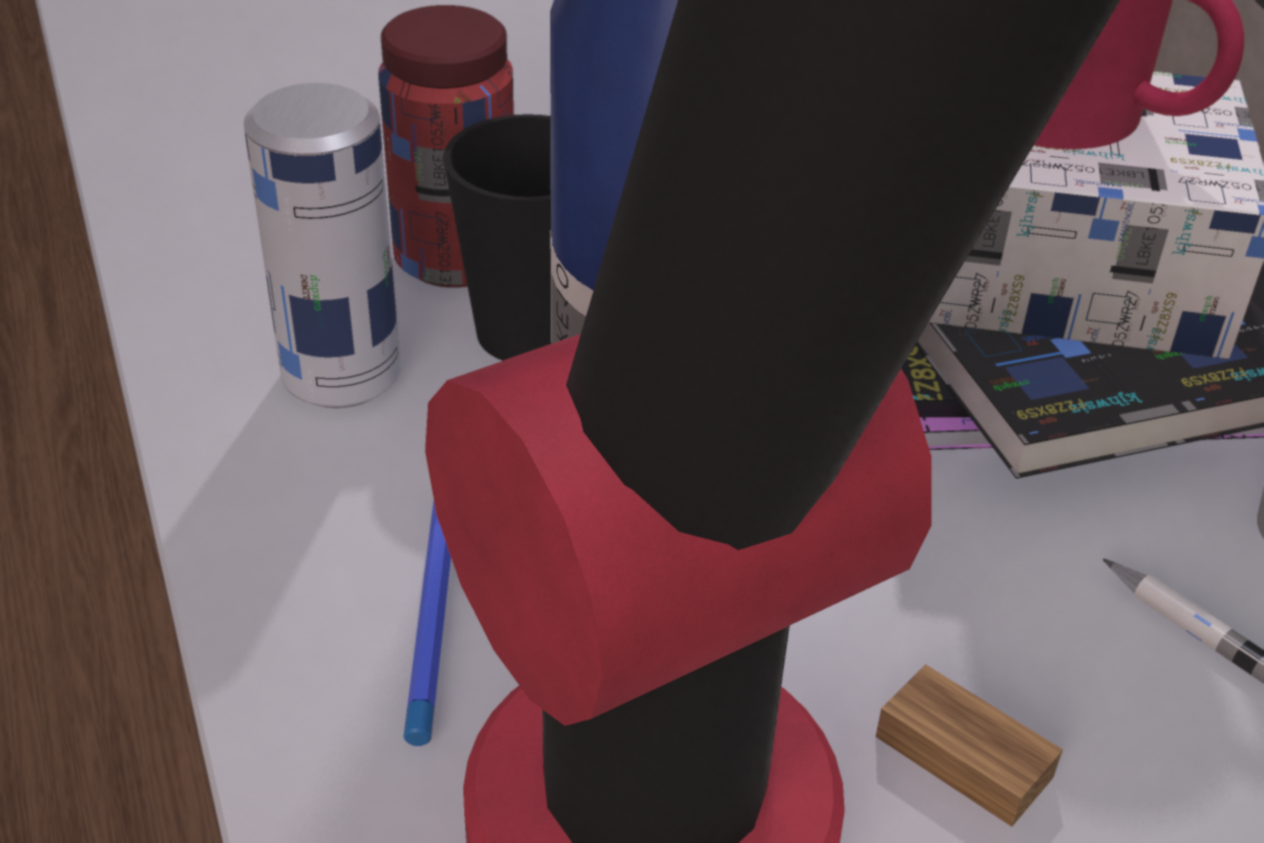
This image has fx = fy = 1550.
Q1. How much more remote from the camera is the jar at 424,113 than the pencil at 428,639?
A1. Close to 11.8cm.

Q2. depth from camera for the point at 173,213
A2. The depth is 79.5cm.

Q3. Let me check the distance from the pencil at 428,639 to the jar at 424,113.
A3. 24.7cm

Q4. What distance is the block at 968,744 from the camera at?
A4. Estimated at 52.9cm.

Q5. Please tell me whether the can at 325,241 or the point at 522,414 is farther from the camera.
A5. I'd go with the can at 325,241.

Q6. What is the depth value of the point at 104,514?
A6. Roughly 167.4cm.

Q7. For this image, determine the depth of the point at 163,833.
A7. 136.8cm from the camera.

